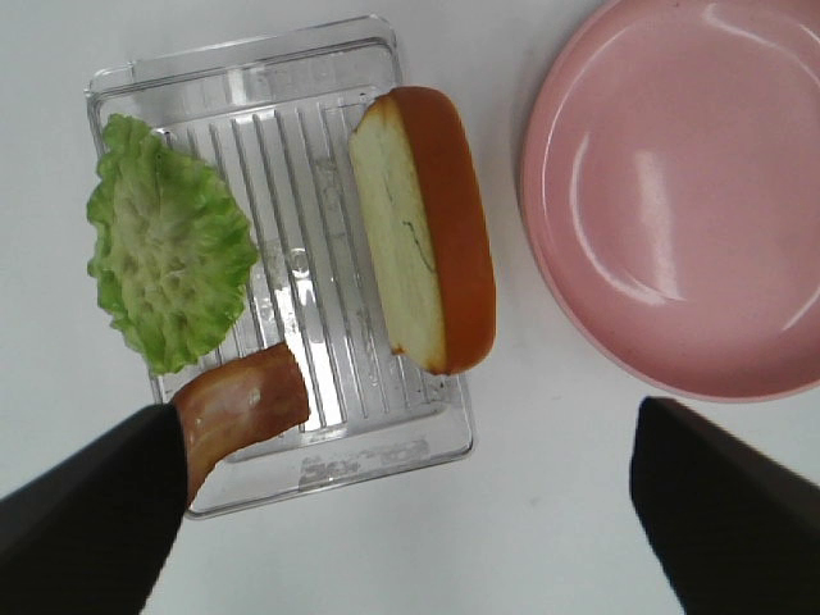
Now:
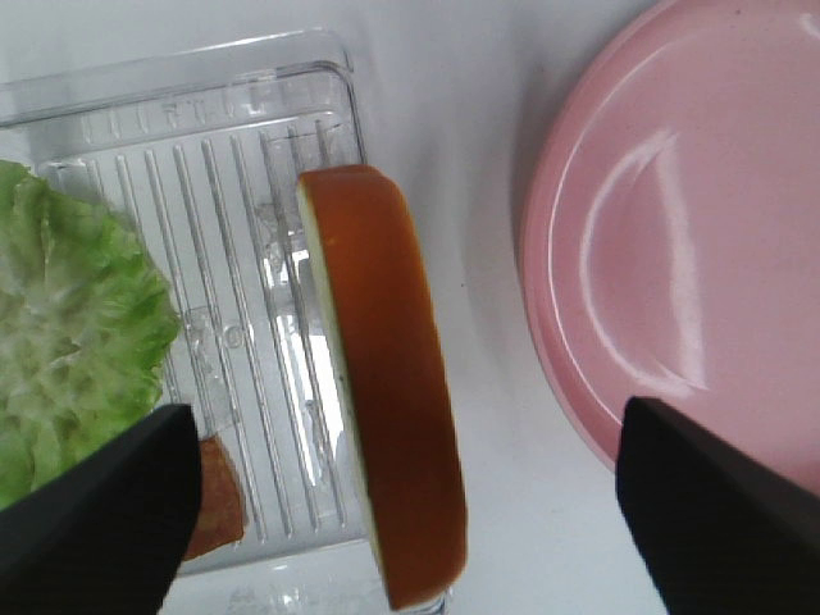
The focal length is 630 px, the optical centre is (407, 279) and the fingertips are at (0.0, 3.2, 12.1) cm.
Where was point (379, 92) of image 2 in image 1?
[410, 74]
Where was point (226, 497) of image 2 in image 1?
[295, 388]
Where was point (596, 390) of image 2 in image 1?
[587, 295]
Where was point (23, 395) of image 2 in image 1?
[153, 291]
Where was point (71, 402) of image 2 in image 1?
[181, 306]
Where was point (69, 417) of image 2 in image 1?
[181, 315]
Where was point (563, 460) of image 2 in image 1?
[563, 356]
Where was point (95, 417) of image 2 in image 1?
[197, 319]
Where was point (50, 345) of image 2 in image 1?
[166, 261]
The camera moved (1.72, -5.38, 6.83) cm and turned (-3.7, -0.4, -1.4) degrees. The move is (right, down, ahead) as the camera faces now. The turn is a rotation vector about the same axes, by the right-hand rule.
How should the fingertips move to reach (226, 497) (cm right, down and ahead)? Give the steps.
Match in image 1: (295, 388)
Lens distortion: small
Without the rotation = (295, 388) rotated by (3.7, 0.4, 1.4) degrees = (298, 344)
Parallax in y = 344 - 497 = -153 px
Pixels from centre = 344 - 279 = 65 px
Depth = (focal length * move down - pixels from centre * move ahead) / parallax = (630 * (-5.38) - 65 * 6.83) / (-153) = (-3389.4 - 443.95) / (-153) = -3833.35 / (-153) = 25.1 cm
Right of the camera = (x - centre x) * depth / focal length = (226 - 407) * 25.1 / 630 = -7.2 cm
Down from the camera = (y - centre y) * depth / focal length = (497 - 279) * 25.1 / 630 = 8.7 cm
Offset = (right, down, depth) - fingertips = (-7.2, 8.7, 25.1) - (0.0, 3.2, 12.1) = (-7.2, 5.5, 13.0) cm
Between the fingers? no
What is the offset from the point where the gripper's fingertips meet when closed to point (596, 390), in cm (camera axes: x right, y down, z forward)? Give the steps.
Match in image 1: (587, 295)
Lens distortion: small
Without the rotation = (587, 295) rotated by (3.7, 0.4, 1.4) degrees = (592, 259)
Parallax in y = 259 - 390 = -131 px
Pixels from centre = 259 - 279 = -20 px
Depth = (focal length * move down - pixels from centre * move ahead) / parallax = (630 * (-5.38) - (-20) * 6.83) / (-131) = (-3389.4 - (-136.6)) / (-131) = -3252.8 / (-131) = 24.8 cm
Right of the camera = (x - centre x) * depth / focal length = (596 - 407) * 24.8 / 630 = 7.4 cm
Down from the camera = (y - centre y) * depth / focal length = (390 - 279) * 24.8 / 630 = 4.4 cm
Offset = (right, down, depth) - fingertips = (7.4, 4.4, 24.8) - (0.0, 3.2, 12.1) = (7.4, 1.2, 12.7) cm
Between the fingers? no
